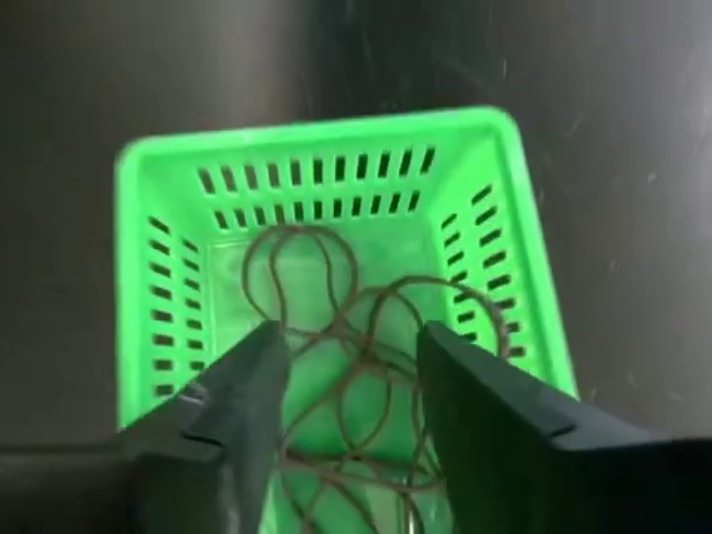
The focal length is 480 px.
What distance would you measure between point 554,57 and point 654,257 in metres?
0.094

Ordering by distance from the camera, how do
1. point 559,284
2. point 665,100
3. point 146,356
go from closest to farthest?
point 146,356 → point 559,284 → point 665,100

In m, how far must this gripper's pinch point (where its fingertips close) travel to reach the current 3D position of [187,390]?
0.048

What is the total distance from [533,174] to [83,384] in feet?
0.627

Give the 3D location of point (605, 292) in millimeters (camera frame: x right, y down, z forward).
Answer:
(95, 10, 192)

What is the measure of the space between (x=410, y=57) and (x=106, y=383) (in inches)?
7.05

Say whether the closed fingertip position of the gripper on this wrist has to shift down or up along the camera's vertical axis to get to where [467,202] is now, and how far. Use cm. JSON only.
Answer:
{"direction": "up", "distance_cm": 4.0}

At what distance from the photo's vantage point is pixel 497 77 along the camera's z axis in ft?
0.689

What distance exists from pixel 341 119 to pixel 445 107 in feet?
0.143

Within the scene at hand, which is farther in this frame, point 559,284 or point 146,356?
point 559,284

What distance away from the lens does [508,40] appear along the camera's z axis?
21.5cm

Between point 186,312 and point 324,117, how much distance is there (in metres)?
0.098

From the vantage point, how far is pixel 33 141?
0.185 meters

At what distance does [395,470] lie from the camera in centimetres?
16.8

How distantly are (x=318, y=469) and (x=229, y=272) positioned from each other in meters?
0.077

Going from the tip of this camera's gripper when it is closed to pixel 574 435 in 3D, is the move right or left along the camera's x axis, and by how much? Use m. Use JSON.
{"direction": "right", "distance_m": 0.026}

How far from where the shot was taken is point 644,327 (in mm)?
191

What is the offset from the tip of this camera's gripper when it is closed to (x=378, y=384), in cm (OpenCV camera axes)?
(0.7, 2.3, 6.4)

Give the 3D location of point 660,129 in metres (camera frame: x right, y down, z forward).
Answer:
(0.127, -0.057, 0.211)

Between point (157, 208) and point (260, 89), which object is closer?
point (157, 208)

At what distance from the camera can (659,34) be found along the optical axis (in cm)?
22.3

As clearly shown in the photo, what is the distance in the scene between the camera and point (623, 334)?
0.189 m

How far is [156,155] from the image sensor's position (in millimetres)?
129

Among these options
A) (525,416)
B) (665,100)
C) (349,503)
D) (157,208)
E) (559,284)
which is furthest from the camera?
(665,100)

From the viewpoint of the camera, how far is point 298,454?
16.6 centimetres

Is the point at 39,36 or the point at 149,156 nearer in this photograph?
the point at 149,156

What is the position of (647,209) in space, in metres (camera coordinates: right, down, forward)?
(0.116, -0.023, 0.202)
